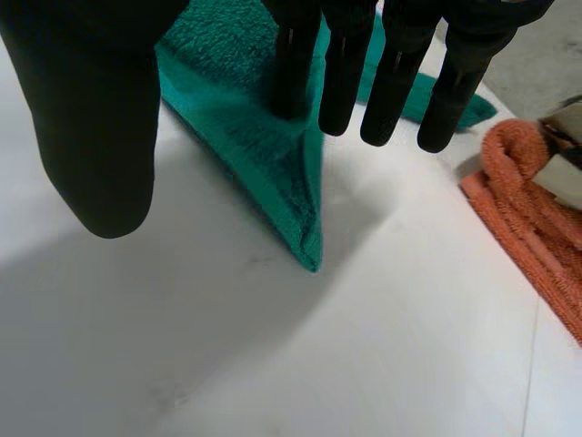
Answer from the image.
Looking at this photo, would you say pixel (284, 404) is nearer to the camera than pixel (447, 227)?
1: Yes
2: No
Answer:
1
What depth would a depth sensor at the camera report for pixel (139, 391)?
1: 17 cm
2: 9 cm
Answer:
2
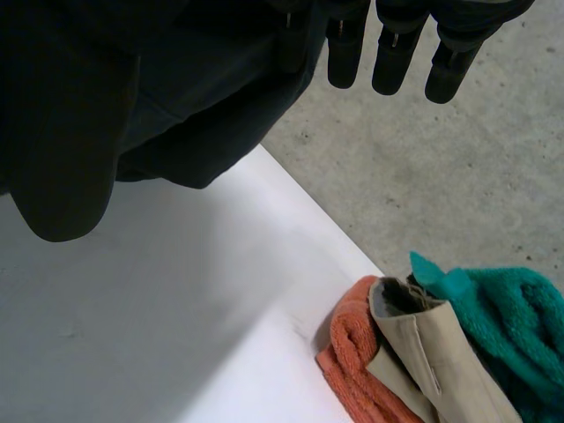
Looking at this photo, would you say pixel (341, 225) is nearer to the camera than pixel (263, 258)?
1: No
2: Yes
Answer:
1
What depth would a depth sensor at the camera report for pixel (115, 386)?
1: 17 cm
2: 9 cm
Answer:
1
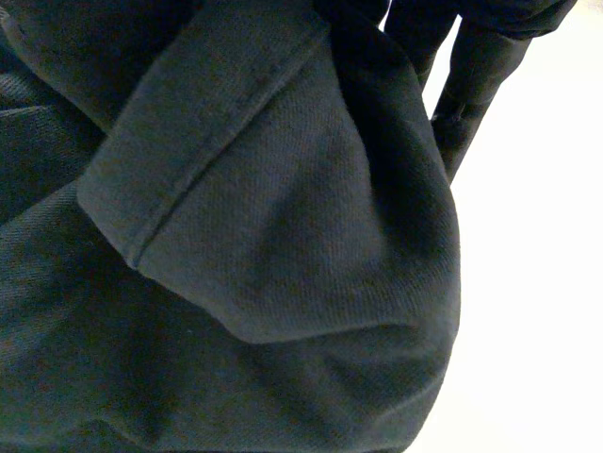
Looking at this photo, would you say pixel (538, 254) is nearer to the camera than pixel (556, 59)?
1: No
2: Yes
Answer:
2
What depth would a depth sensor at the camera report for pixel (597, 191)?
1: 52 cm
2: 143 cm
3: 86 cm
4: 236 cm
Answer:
1
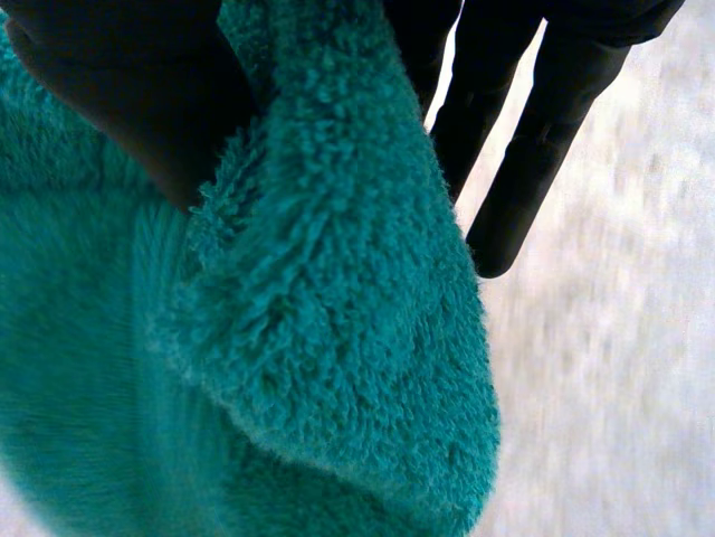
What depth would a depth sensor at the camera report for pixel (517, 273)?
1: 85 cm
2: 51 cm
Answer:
2
